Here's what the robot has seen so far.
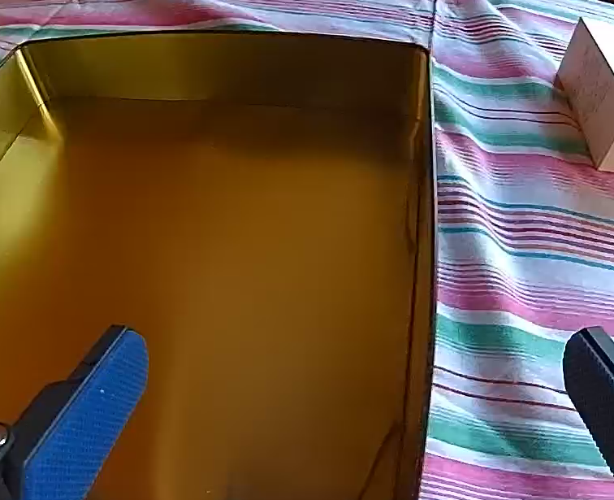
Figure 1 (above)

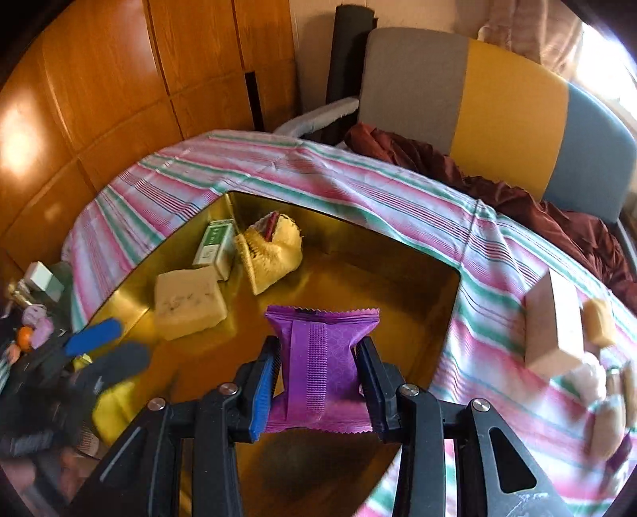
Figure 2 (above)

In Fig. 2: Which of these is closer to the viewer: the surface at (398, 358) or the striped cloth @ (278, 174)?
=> surface at (398, 358)
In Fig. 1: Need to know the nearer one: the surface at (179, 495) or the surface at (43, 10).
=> surface at (179, 495)
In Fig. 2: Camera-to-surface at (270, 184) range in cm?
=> 35.9
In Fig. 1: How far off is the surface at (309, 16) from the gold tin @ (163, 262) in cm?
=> 22.3
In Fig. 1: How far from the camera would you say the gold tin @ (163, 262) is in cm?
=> 23.9
